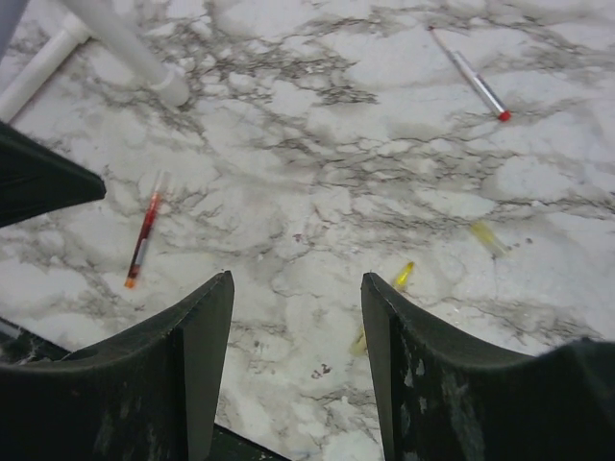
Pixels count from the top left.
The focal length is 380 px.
Operator check: the slim grey pen left or right of TCP? right
How much more forward travel do the fingers need to be level with the slim grey pen, in centimeters? A rough figure will do. Leave out the unit. 29
